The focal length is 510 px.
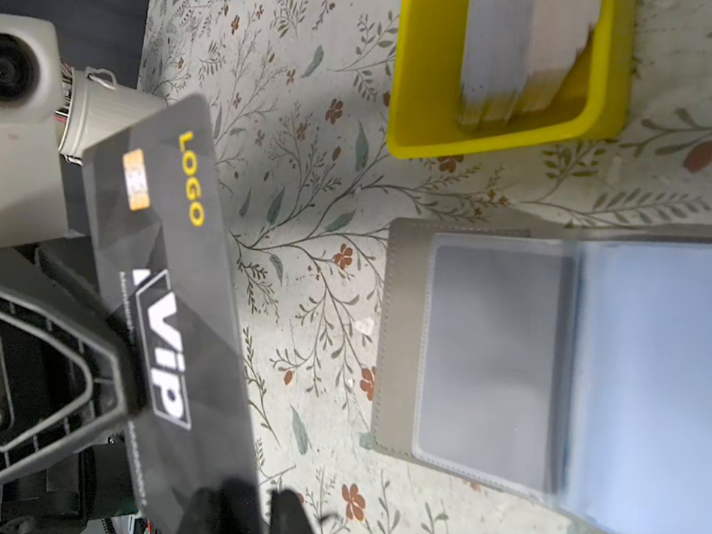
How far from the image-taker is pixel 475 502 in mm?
252

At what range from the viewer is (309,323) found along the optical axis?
0.345m

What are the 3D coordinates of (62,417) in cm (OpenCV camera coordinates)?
(-7.4, 3.6, 11.7)

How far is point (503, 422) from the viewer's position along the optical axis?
230mm

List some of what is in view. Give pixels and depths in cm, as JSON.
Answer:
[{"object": "yellow tray", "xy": [433, 22], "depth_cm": 25.8}]

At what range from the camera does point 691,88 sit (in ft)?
0.677

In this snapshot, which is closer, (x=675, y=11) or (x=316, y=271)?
(x=675, y=11)

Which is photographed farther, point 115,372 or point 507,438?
point 507,438

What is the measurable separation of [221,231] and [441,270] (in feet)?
0.567

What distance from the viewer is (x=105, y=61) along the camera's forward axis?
0.695 metres

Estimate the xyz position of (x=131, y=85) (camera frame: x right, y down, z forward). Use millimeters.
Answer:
(-352, -268, 724)

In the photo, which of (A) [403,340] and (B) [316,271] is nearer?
(A) [403,340]

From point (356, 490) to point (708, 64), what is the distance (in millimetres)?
243

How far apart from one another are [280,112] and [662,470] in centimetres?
30.9

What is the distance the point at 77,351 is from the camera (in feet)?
0.369

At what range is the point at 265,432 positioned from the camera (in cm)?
36.8

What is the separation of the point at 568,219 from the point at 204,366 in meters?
0.187

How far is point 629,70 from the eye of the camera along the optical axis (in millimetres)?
216
